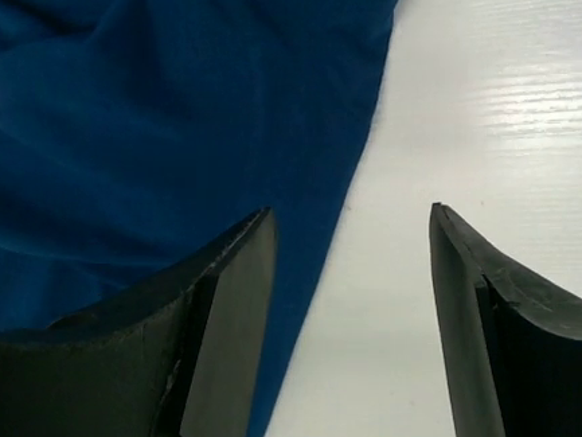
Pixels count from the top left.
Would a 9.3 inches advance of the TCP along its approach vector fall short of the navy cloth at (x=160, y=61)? no
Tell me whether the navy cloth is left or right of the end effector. left
